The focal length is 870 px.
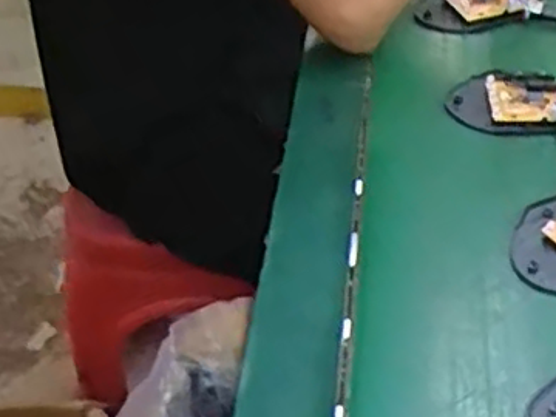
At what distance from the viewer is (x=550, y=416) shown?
0.416 m

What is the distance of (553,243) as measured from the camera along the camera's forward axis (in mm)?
492

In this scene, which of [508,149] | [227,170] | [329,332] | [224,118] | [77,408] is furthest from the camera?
[227,170]

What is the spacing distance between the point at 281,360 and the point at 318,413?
0.113ft

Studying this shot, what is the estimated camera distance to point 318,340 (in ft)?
1.491

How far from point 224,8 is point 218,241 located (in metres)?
0.607

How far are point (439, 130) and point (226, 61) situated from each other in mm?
335

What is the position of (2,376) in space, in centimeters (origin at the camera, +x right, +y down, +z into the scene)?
(-44.0, 26.8, 142.8)

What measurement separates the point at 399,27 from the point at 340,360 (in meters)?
0.311

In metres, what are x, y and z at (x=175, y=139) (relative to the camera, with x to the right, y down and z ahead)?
(-0.121, -0.081, 1.038)

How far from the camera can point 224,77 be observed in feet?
3.027

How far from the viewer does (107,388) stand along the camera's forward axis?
107.8cm

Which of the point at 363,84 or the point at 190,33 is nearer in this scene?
the point at 363,84

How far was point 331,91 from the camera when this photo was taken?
632 millimetres

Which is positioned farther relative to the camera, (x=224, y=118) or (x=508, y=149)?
(x=224, y=118)

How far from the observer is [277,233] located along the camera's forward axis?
0.513 m

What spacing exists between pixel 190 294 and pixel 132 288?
0.214ft

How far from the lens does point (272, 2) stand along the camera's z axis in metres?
0.792

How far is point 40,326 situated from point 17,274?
0.713 ft

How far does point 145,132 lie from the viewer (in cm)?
100.0

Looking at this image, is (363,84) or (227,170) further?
(227,170)

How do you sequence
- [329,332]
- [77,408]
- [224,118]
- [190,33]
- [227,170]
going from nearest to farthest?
[329,332]
[190,33]
[77,408]
[224,118]
[227,170]

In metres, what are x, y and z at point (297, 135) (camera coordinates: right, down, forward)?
(0.013, -0.048, 0.571)
